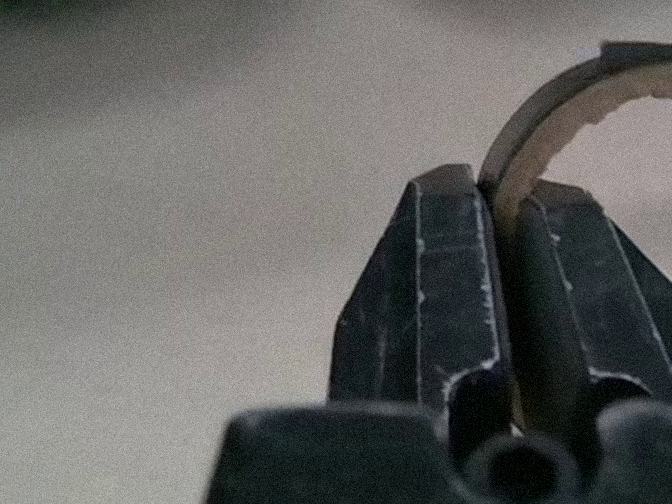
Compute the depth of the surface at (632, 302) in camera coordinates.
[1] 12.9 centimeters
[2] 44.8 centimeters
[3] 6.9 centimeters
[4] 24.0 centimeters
[3] 6.9 centimeters

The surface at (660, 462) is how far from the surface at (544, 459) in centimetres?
0.8 centimeters

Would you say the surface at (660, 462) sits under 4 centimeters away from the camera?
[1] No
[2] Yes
[1] No

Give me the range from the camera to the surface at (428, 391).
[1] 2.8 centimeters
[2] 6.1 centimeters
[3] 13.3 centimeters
[2] 6.1 centimeters

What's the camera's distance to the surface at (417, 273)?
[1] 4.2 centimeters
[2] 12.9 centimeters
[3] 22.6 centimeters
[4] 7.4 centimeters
[4] 7.4 centimeters

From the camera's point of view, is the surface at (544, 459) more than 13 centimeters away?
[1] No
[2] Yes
[1] No

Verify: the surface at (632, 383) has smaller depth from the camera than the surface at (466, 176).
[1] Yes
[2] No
[1] Yes

